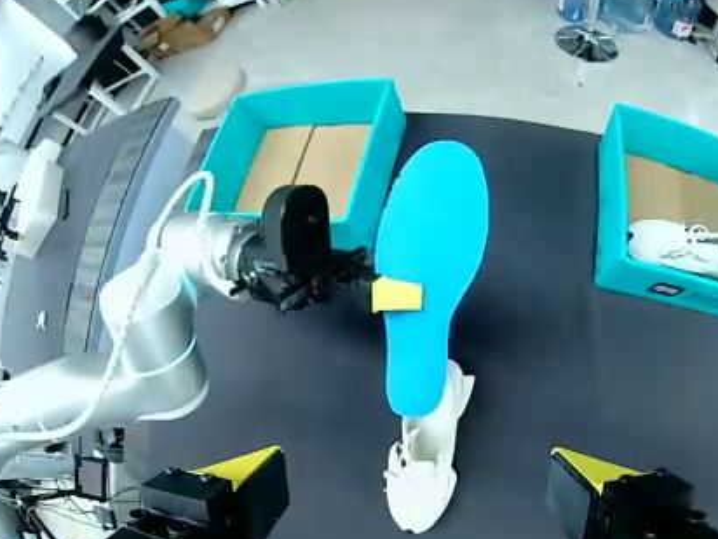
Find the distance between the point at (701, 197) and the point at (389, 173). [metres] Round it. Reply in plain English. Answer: The Euclidean distance from the point at (701, 197) to the point at (389, 173) measures 0.64 m.
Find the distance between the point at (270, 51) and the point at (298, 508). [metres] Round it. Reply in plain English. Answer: The Euclidean distance from the point at (270, 51) to the point at (298, 508) measures 2.74 m.
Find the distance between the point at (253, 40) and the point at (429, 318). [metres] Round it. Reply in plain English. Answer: The Euclidean distance from the point at (253, 40) to the point at (429, 318) measures 3.01 m.
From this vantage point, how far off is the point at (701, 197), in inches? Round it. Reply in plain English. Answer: The point at (701, 197) is at a depth of 19 in.
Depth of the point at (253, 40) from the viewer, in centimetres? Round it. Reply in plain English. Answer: The distance from the camera to the point at (253, 40) is 245 cm.
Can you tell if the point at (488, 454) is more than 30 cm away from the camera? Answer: Yes.
